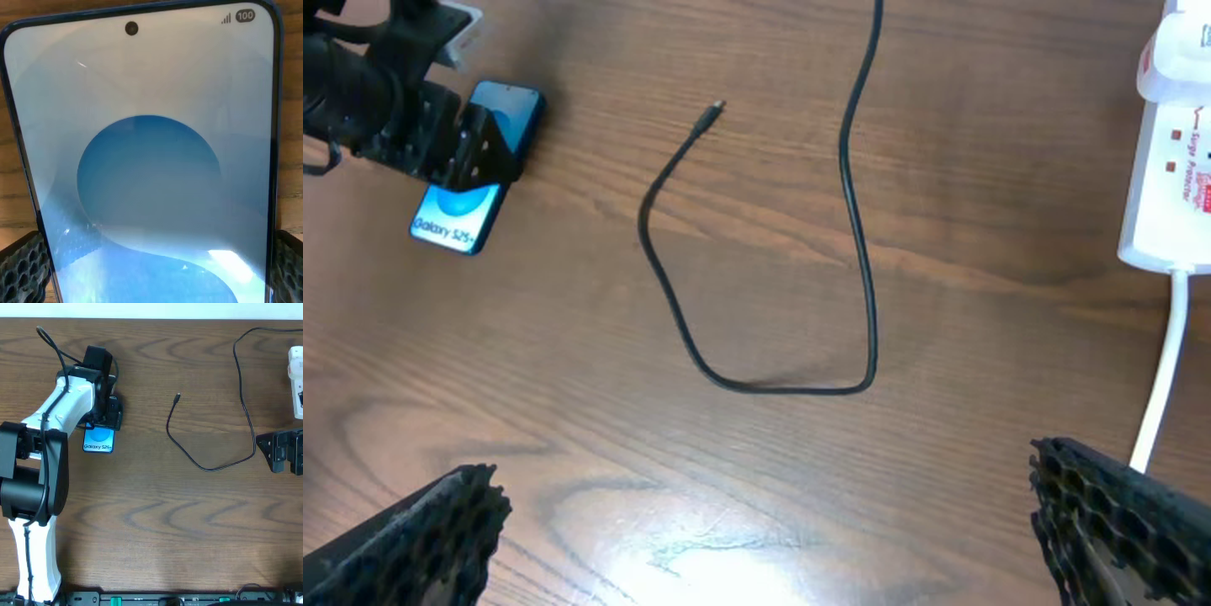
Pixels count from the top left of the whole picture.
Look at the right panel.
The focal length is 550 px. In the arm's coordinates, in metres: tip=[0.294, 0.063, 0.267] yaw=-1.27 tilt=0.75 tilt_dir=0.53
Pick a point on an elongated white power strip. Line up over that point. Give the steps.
Elongated white power strip: at (1202, 168)
Where the gripper would land: (839, 476)
Gap right in the image ~ 0.227 m
Gap up in the image ~ 0.178 m
Image right, in the arm's axes = (cos(yaw), sin(yaw)) = (cos(-1.27), sin(-1.27)) = (0.296, -0.955)
Image up, in the arm's axes = (-sin(yaw), cos(yaw)) = (0.955, 0.296)
Move = gap right * image right + gap up * image up = 0.227 * (0.296, -0.955) + 0.178 * (0.955, 0.296) = (0.237, -0.164) m
Goal = tip + move = (0.294, 0.063) + (0.237, -0.164) = (0.531, -0.101) m
Distance to move = sqrt(0.237**2 + (-0.164)**2) = 0.288 m
Lined up before moving (within 0.02 m)? 0.288 >= 0.02, so no
